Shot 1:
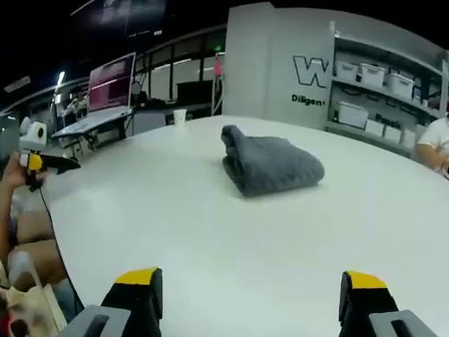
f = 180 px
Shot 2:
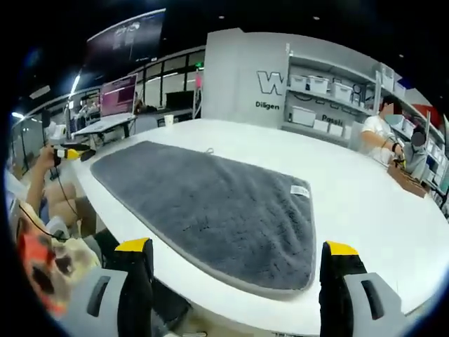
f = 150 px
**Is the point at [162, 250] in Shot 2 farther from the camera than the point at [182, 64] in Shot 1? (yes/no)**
no

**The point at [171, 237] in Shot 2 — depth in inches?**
8.2 inches

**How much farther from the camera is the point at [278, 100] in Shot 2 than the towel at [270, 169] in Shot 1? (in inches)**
83.0 inches

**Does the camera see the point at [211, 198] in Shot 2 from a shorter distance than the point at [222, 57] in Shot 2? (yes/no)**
yes

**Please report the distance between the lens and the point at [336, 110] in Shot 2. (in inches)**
79.9 inches

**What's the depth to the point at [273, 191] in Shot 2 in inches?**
13.2 inches

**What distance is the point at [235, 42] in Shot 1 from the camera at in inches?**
97.2 inches

